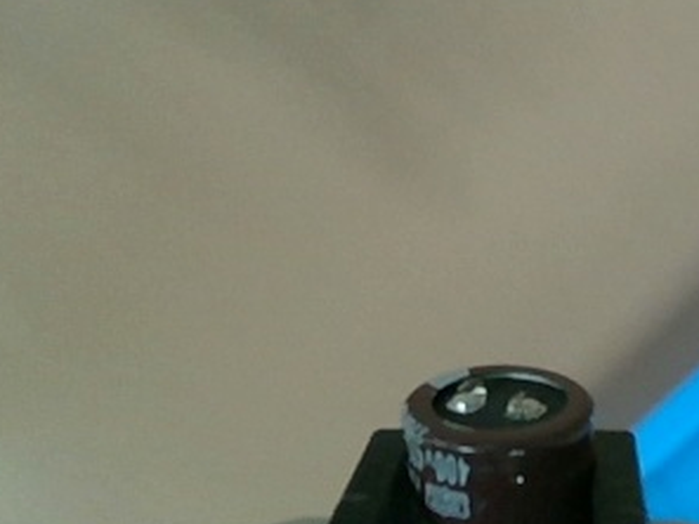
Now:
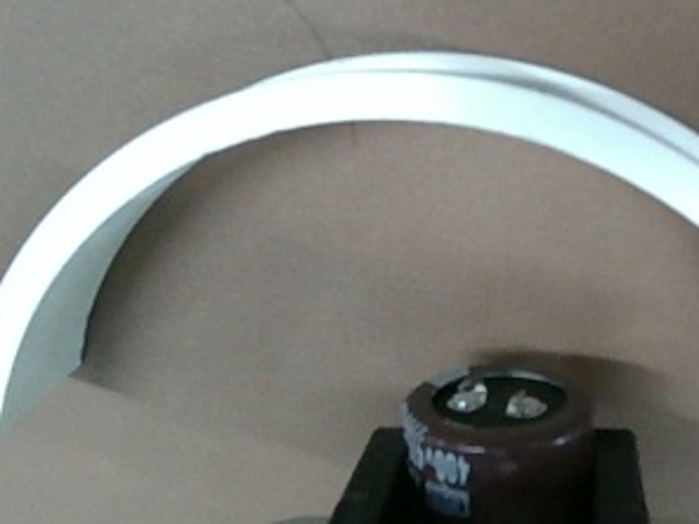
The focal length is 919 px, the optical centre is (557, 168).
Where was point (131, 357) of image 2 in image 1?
out of view
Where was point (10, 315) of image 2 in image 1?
out of view
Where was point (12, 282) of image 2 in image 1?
out of view
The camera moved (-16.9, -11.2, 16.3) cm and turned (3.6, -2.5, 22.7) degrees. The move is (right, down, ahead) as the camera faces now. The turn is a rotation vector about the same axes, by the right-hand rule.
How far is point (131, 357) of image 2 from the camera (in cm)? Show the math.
Same point in image 1: out of view, so can't triangulate
Estimated depth ~ 17.5 cm
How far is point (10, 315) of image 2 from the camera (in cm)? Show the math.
Same point in image 1: out of view, so can't triangulate
Estimated depth ~ 14.8 cm
